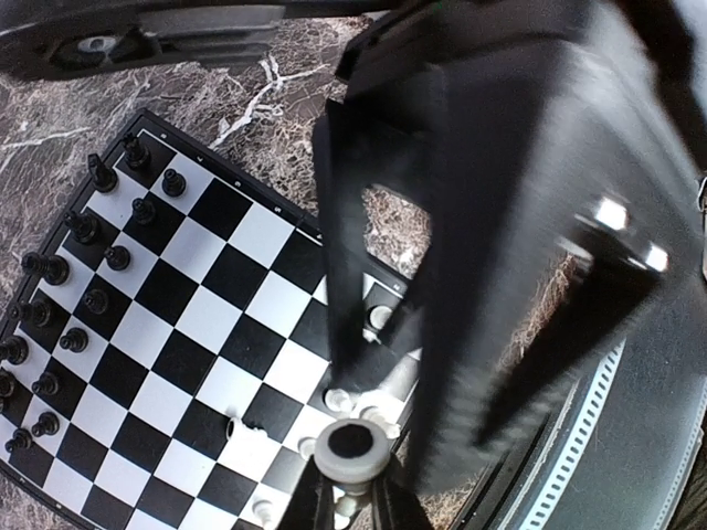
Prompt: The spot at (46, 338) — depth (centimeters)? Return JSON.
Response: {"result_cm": 18.8}

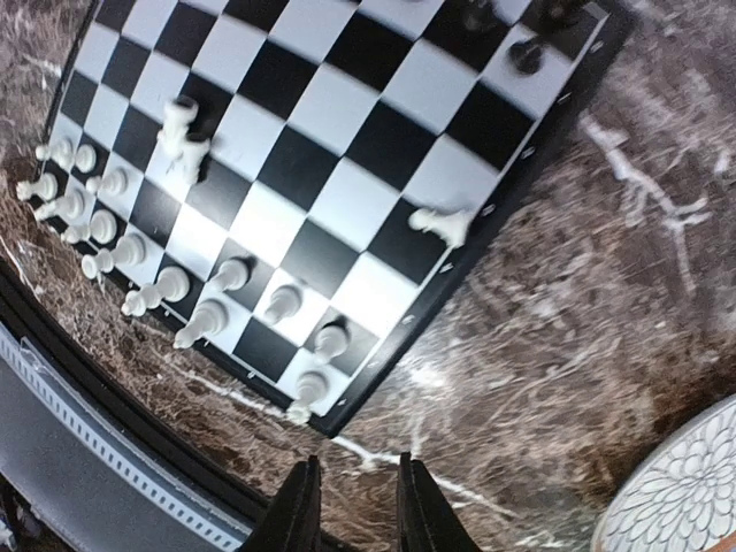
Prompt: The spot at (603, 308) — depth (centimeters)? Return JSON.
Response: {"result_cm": 18.5}

